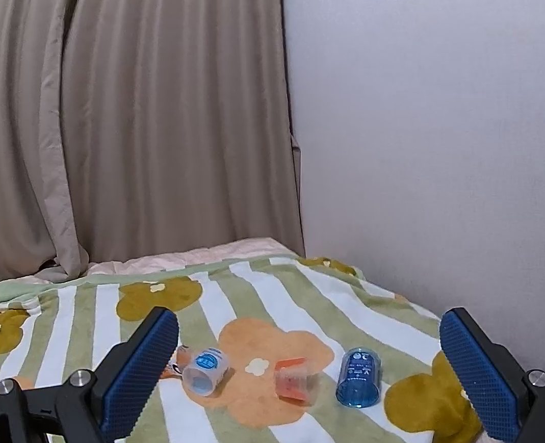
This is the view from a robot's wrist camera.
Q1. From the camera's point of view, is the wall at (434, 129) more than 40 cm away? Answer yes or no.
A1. yes

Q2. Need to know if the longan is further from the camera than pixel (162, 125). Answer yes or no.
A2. I can't spot any longan.

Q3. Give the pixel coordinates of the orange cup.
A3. (294, 382)

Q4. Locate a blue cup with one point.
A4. (359, 379)

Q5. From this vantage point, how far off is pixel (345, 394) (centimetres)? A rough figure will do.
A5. Looks like 37 cm.

